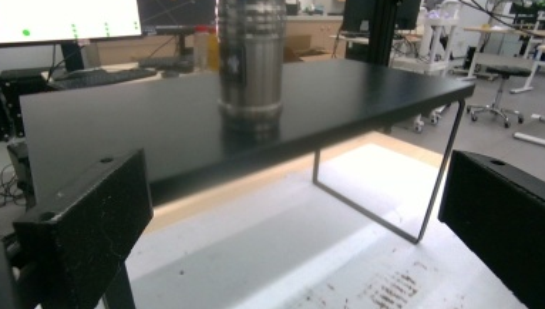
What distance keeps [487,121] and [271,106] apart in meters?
3.437

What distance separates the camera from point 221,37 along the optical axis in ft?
0.584

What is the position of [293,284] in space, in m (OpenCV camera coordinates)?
(0.024, 0.149, 0.358)

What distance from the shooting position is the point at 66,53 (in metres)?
1.343

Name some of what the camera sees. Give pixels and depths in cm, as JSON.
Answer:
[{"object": "cylinder", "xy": [249, 57], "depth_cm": 17.4}]

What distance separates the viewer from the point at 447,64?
266.3cm

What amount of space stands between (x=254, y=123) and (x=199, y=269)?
0.252m

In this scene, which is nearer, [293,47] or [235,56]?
[235,56]

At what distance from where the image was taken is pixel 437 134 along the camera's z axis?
8.604 ft

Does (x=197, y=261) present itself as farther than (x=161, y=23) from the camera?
No

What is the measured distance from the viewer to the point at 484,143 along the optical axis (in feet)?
8.178

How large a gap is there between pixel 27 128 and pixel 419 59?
117.94 inches

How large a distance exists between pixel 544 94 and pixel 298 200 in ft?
15.672

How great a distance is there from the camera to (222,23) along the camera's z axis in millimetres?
172

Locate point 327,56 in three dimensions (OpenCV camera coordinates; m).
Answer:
(0.532, -0.947, 2.981)

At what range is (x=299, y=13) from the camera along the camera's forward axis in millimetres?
3181

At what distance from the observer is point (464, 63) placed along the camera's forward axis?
478.1cm

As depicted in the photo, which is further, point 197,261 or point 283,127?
point 197,261
